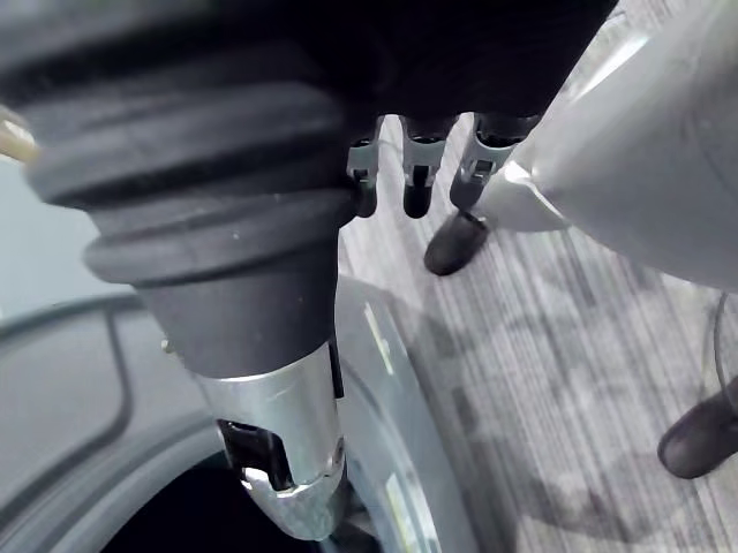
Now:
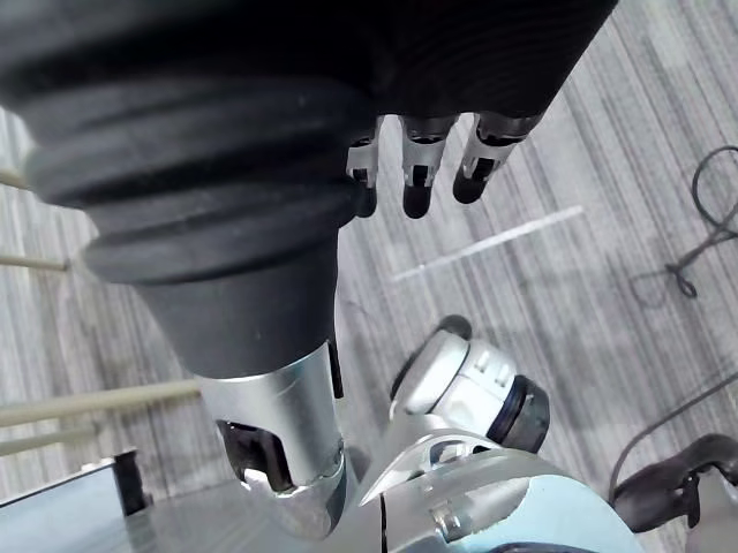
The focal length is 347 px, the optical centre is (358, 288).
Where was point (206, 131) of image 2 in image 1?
on the gripper
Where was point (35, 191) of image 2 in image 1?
on the gripper
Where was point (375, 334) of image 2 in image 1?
hidden
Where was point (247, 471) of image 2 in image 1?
on the gripper
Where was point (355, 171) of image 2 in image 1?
on the gripper
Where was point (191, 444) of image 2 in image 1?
hidden
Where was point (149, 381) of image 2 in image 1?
hidden
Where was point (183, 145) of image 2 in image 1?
on the gripper
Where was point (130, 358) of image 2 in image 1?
hidden
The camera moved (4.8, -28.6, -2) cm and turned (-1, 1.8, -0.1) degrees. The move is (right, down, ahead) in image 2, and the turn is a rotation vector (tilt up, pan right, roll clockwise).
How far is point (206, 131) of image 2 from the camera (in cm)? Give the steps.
Match in image 1: it moves with the camera, so can't triangulate
Estimated depth ~ 4.5 cm
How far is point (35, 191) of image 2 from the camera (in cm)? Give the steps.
Match in image 1: it moves with the camera, so can't triangulate
Estimated depth ~ 5.2 cm
